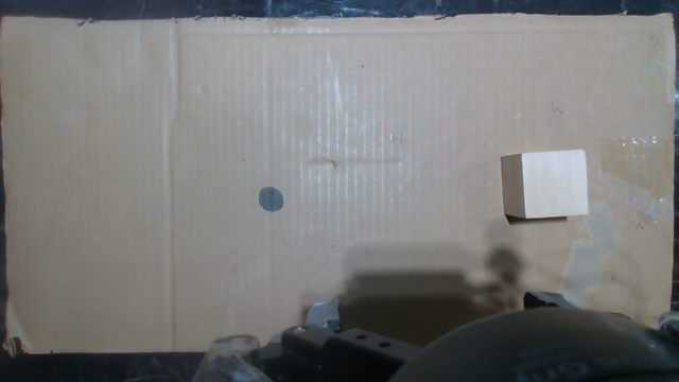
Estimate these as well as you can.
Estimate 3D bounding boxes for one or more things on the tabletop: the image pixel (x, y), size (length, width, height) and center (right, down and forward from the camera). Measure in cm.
- wooden cube: [541, 185]; [5.3, 5.0, 4.9]; [16.3, -0.5, 39.1] cm

